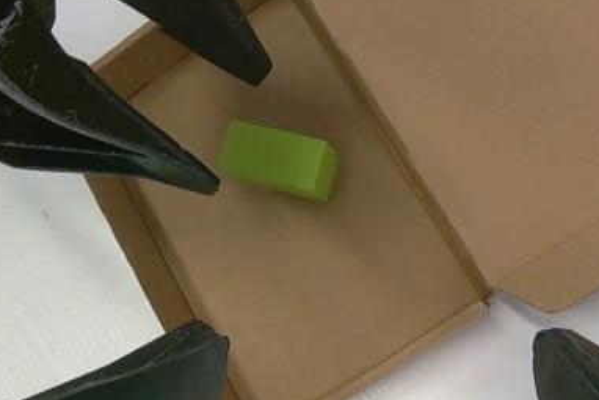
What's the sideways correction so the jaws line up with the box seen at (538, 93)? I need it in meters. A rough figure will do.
0.07 m right or so.

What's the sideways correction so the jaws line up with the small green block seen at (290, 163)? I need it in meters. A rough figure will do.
0.04 m left or so.

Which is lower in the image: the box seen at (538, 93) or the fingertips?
The fingertips are lower in the image.

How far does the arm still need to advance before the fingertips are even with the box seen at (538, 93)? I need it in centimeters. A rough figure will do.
15 cm or so.

